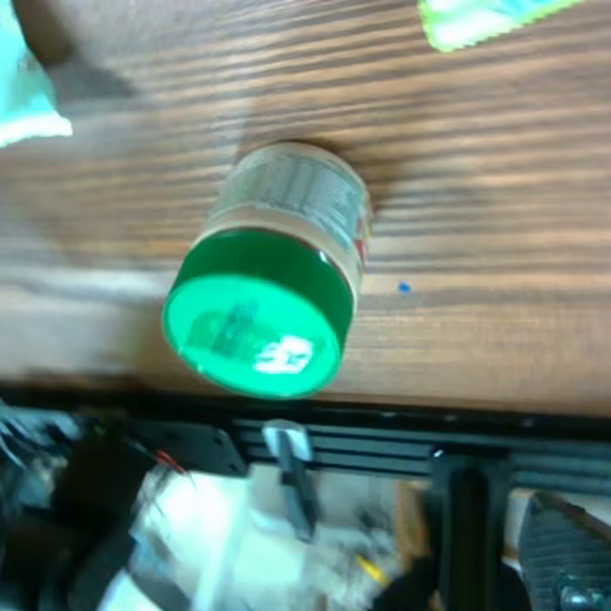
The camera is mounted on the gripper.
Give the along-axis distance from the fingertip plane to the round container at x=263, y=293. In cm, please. 9.4 cm
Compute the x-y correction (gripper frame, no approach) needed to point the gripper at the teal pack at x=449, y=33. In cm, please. Right 5.3 cm and up 7.7 cm
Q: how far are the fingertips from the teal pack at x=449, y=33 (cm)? 14.0 cm
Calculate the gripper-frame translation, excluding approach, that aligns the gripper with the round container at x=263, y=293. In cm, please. Right 0.0 cm and up 0.1 cm
